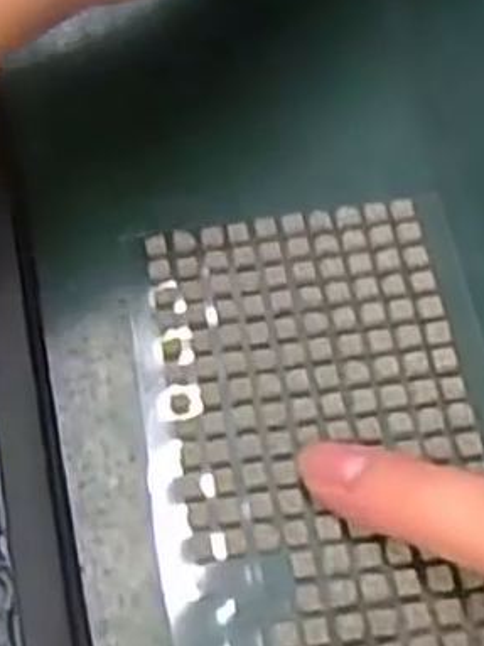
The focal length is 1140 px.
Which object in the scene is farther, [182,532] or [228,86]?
[228,86]

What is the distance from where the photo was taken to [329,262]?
9.56 inches

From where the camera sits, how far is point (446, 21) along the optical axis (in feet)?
0.895

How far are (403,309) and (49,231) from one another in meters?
0.077

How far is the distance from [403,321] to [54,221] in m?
0.078

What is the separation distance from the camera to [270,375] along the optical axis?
232 mm

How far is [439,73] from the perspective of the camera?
0.879ft

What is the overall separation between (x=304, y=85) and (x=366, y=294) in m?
0.057

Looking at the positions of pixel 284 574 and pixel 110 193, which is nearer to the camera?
pixel 284 574

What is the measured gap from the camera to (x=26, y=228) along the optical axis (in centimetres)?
24.5

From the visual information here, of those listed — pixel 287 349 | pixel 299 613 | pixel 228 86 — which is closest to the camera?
pixel 299 613

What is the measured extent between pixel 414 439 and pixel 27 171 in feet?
0.330

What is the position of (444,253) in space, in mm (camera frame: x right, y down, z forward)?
(42, -15, 244)

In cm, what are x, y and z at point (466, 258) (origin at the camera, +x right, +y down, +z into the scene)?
(4.7, -1.4, 24.6)

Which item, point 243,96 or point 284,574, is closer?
point 284,574

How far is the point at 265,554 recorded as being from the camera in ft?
0.709

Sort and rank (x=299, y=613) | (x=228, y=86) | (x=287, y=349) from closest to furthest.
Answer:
(x=299, y=613) < (x=287, y=349) < (x=228, y=86)

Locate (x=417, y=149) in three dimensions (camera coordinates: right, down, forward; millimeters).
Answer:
(40, -39, 259)

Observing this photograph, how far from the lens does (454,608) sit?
211 mm

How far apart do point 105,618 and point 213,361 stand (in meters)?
0.054

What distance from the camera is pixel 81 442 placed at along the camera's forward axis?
0.744 ft

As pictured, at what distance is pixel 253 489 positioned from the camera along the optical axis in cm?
22.1

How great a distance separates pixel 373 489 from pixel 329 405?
0.024m
